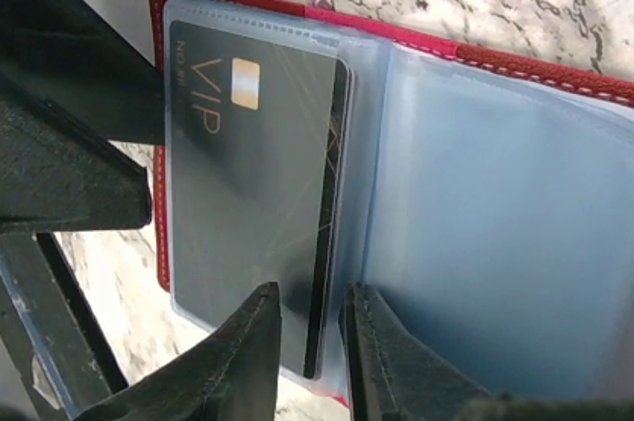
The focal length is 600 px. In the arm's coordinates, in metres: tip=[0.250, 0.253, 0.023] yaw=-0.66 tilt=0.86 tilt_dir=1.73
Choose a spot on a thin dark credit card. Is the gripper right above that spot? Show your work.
Thin dark credit card: pixel (260, 105)
Going straight down, the gripper lands at: (316, 297)
Offset right in the image ≈ -0.014 m
Offset up in the image ≈ 0.047 m
Image right, in the arm's axes = (cos(yaw), sin(yaw)) = (cos(-0.66), sin(-0.66)) = (0.790, -0.613)
Image up, in the arm's axes = (-sin(yaw), cos(yaw)) = (0.613, 0.790)
Move = offset right × image right + offset up × image up = -0.014 × (0.790, -0.613) + 0.047 × (0.613, 0.790) = (0.018, 0.046) m
Goal = tip + move = (0.250, 0.253) + (0.018, 0.046) = (0.268, 0.299) m
Distance to move = √(0.018² + 0.046²) = 0.049 m
Lined up (within 0.02 m)? 0.049 ≥ 0.02, so no
